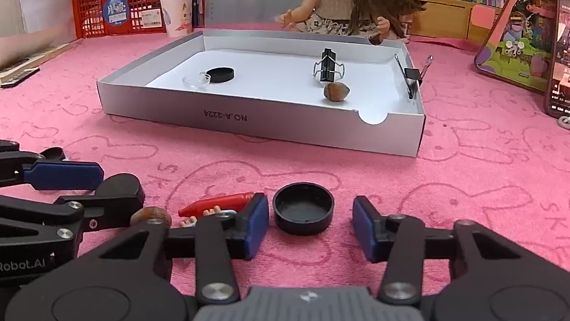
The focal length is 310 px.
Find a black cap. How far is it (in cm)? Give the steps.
Location: (303, 207)
Opposite edges: (303, 182), (303, 235)
Size in the image = 235 - 182 = 53 px
Actual size ≈ 2.8 cm
Depth = focal length · actual size / size in the image = 310 · 2.8 / 53 = 16.4 cm
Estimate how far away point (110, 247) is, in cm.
6.9
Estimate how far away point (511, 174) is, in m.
0.203
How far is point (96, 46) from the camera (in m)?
0.580
